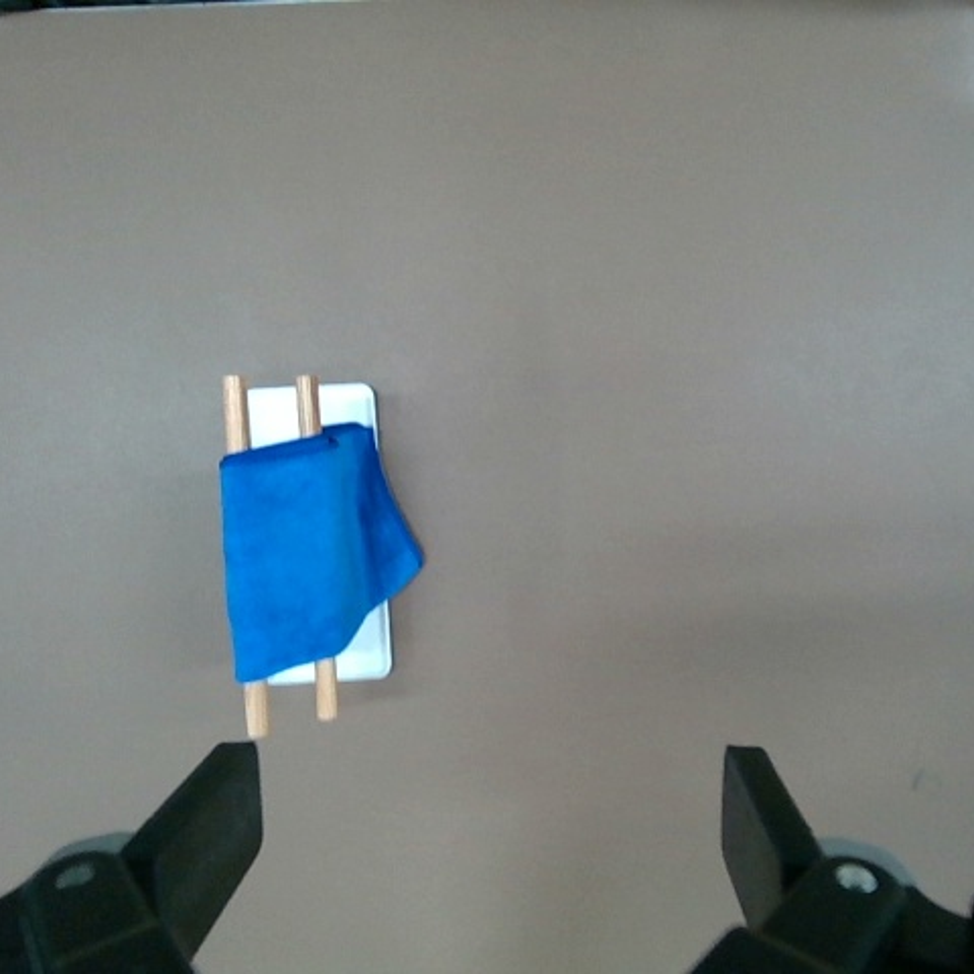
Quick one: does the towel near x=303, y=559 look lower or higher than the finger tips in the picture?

Higher

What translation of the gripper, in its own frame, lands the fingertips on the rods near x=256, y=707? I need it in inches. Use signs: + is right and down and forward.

-7.1, 4.3, 13.8

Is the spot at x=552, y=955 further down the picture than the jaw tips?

Yes

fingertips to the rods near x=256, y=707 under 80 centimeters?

Yes

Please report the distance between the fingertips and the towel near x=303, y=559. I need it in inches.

15.6

